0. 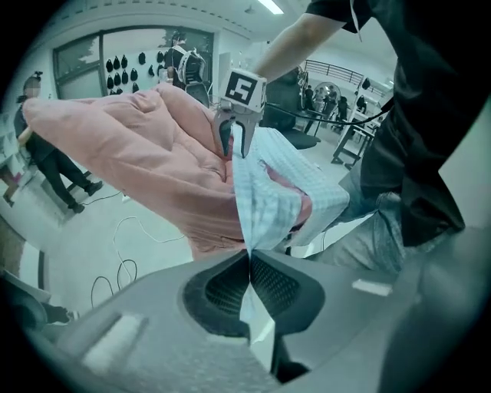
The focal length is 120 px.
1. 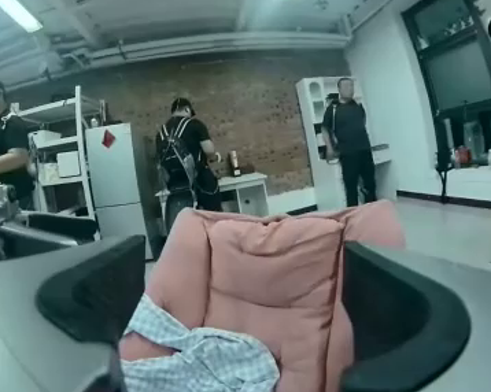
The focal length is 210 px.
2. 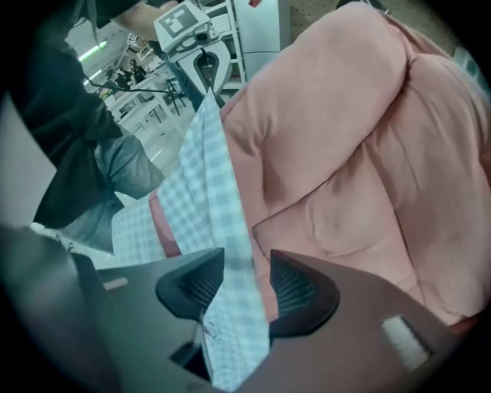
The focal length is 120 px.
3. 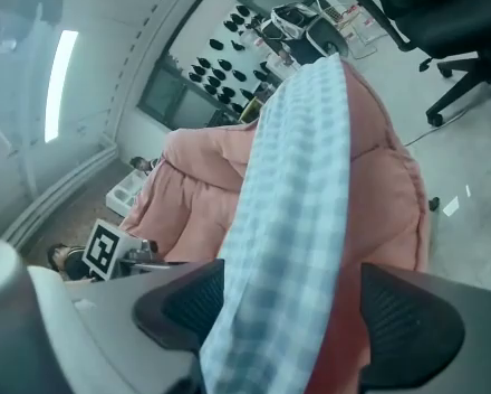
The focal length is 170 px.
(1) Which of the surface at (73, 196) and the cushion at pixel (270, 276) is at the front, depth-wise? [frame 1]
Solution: cushion at pixel (270, 276)
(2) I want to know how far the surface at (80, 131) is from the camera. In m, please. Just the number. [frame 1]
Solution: 1.717
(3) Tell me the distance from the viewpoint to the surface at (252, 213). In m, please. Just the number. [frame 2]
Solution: 0.231
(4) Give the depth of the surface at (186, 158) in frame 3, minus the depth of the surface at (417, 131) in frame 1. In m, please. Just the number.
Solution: -1.488
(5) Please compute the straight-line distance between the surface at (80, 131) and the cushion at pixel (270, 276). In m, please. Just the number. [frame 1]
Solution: 2.289
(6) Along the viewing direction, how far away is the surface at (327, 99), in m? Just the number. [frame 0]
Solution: 2.069
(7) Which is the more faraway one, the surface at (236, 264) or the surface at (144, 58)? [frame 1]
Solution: surface at (144, 58)
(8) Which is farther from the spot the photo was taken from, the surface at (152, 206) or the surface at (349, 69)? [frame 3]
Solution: surface at (152, 206)
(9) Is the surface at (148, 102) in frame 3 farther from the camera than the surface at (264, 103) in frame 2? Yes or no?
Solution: yes
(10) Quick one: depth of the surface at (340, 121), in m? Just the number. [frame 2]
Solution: 0.095
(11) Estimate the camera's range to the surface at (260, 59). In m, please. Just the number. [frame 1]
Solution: 2.558
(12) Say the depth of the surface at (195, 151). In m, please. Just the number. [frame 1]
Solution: 1.734
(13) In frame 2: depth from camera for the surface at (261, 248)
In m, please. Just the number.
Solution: 0.276
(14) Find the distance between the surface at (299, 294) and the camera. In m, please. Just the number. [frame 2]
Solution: 0.062
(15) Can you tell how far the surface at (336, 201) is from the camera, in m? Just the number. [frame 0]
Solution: 0.280
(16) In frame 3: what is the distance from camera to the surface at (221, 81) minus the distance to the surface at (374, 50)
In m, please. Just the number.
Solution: 1.603
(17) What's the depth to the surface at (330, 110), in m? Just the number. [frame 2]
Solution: 0.091
